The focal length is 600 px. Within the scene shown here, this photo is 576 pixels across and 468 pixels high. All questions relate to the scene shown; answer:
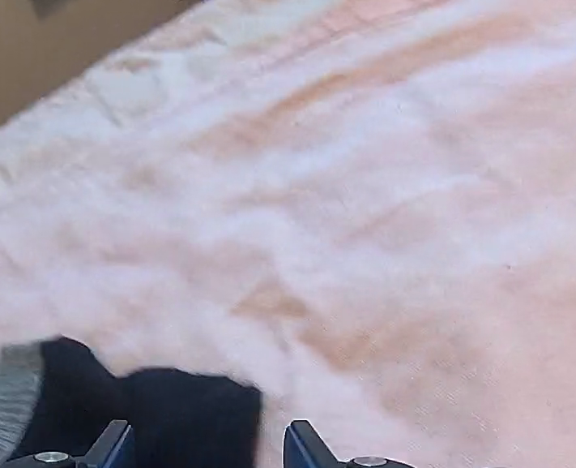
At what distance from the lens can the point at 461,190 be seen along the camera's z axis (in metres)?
0.203

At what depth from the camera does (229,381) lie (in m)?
0.187

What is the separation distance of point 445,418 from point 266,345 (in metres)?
0.068

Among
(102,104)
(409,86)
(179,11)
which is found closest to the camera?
(409,86)

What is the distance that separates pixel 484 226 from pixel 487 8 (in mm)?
140

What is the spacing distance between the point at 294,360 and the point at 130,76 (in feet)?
0.981

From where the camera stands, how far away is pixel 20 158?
40.9 cm

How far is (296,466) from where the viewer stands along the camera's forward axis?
4.72 inches

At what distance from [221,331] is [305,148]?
92 millimetres

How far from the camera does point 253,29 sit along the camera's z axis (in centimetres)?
37.4

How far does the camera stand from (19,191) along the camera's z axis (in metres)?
0.373

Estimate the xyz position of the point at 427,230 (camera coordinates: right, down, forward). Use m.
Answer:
(0.047, -0.002, 0.198)

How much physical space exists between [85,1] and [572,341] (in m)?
1.168

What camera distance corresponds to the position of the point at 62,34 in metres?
1.123

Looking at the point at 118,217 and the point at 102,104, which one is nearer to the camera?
the point at 118,217

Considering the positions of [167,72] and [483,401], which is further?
[167,72]

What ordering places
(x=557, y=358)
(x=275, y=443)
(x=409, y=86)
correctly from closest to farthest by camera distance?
(x=557, y=358) → (x=275, y=443) → (x=409, y=86)

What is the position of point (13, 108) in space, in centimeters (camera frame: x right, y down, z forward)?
(-58.0, -28.2, 118.5)

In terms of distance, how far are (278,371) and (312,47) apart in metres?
0.193

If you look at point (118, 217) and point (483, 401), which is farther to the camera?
point (118, 217)

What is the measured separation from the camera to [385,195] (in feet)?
0.713

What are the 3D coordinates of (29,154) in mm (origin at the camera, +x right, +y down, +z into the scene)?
(-186, -61, 409)

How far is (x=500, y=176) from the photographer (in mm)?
199
